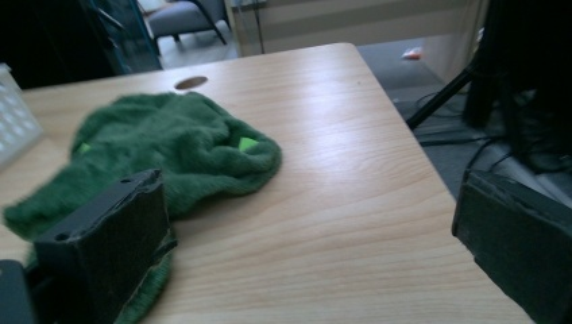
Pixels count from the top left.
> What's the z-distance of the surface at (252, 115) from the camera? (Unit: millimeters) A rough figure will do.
316
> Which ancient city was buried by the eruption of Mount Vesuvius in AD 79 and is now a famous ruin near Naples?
The city was Pompeii.
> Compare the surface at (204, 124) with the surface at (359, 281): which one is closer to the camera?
surface at (359, 281)
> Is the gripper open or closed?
The gripper is open.
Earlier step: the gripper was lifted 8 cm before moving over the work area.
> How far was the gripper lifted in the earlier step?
8 cm
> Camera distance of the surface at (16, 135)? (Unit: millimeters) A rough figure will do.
324
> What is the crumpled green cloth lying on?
a light wooden table
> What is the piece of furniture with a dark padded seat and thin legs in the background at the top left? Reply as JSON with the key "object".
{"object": "chair"}
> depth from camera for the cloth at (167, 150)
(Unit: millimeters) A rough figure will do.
211
